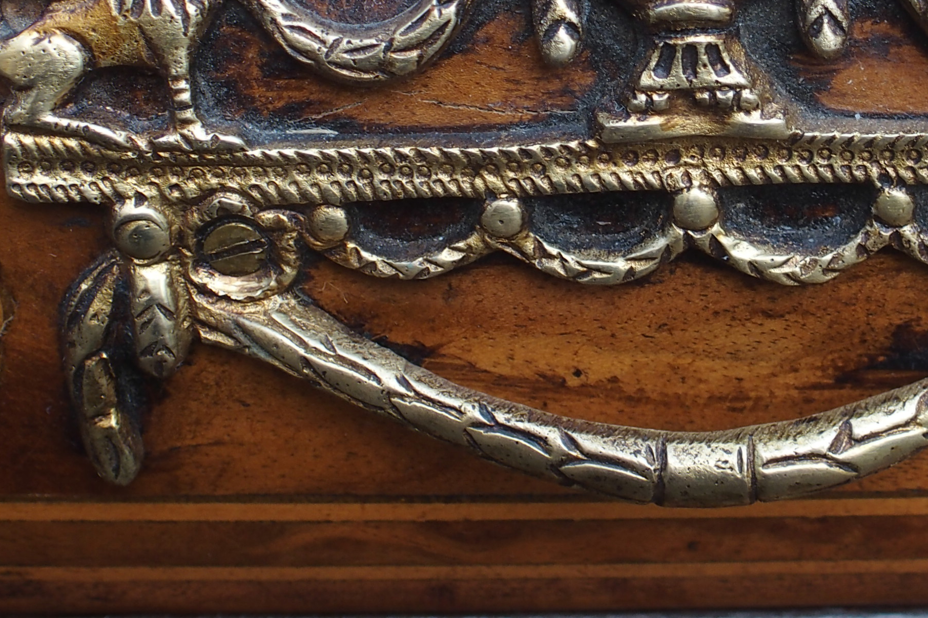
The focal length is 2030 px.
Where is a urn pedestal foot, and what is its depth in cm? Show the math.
Location: (697, 92)
Edge pixels: (601, 112), (769, 88)
Apparent span = √((769 - 601)² + (112 - 88)²) = 170 px
Physical span ≈ 1.5 cm
Depth = focal length × physical span / apparent span = 2030 × 1.5 / 170 = 17.9 cm
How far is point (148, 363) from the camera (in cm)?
18.7
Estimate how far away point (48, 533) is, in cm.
20.1
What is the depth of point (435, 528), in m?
0.203
